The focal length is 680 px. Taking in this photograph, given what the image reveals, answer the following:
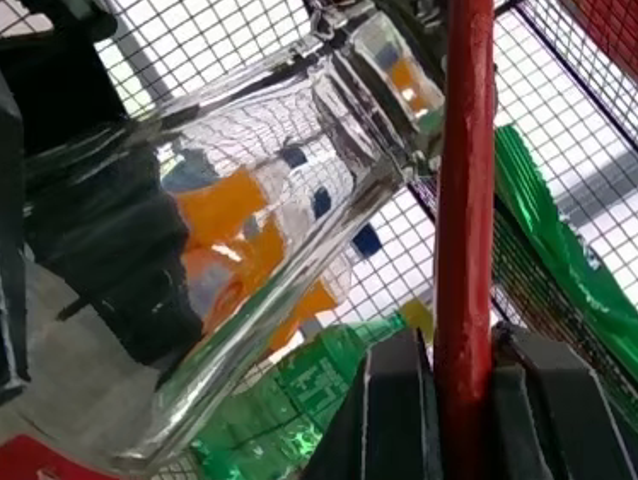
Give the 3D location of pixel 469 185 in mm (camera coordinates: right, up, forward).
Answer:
(18, 6, 79)

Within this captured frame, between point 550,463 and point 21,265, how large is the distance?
5.8cm

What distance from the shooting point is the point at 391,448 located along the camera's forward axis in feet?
0.217

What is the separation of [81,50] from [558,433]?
0.116 m

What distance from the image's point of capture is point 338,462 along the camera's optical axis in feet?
0.219

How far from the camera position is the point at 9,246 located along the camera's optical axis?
0.236 feet

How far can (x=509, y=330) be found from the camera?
0.085m

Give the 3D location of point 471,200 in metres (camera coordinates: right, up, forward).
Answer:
(0.018, 0.005, 0.078)

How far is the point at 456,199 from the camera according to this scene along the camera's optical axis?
0.078 metres

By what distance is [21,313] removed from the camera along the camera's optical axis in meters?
0.072

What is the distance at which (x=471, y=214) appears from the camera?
77mm

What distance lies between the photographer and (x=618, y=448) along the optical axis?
0.063 m

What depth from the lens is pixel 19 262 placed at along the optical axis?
7.3 centimetres

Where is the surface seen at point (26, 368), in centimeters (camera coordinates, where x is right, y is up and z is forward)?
(-3.1, -1.4, 7.3)
